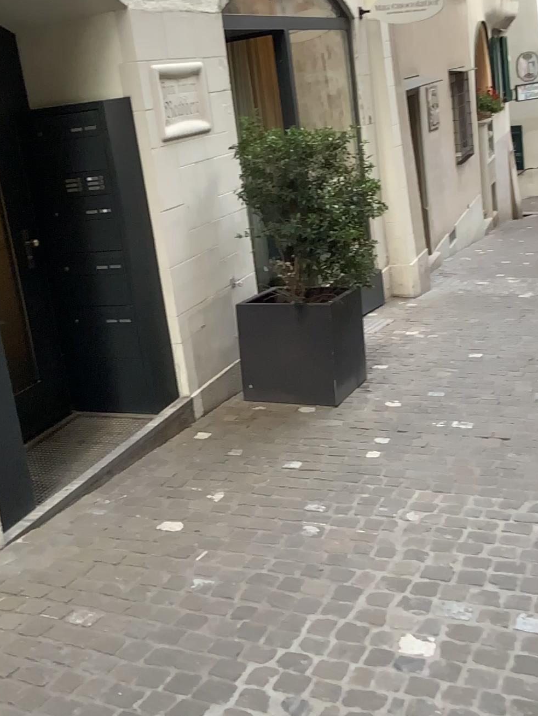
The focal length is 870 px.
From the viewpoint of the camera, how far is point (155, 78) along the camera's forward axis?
15.2 ft

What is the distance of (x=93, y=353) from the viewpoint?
482 cm

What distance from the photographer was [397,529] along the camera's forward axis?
11.3 feet

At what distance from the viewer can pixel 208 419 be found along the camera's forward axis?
16.2ft

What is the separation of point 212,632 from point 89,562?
0.73 metres

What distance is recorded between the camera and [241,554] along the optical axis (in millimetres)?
3333

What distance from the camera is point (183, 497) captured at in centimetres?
392

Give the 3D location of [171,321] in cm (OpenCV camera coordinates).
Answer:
(-54, -20, 480)

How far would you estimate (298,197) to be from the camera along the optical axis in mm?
4841

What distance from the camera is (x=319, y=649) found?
2.69 m

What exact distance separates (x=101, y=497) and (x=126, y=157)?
1.75 metres

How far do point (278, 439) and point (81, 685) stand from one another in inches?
84.7

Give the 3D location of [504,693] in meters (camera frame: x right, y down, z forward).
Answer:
(0.63, 0.90, 2.44)

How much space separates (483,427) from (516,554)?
4.51 ft

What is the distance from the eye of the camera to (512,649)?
2638 mm

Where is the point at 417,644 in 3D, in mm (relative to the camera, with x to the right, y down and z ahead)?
(441, 851, 2682)
